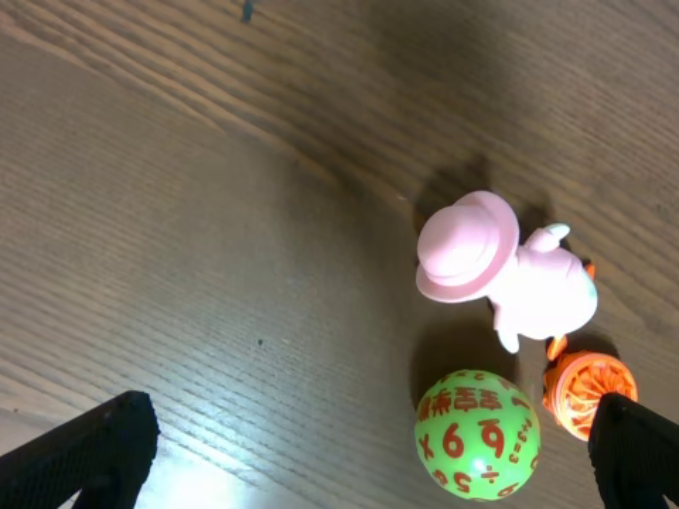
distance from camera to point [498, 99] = 28.8 cm.
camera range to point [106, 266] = 26.5 cm.
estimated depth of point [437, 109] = 28.4 cm.
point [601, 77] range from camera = 29.5 cm.
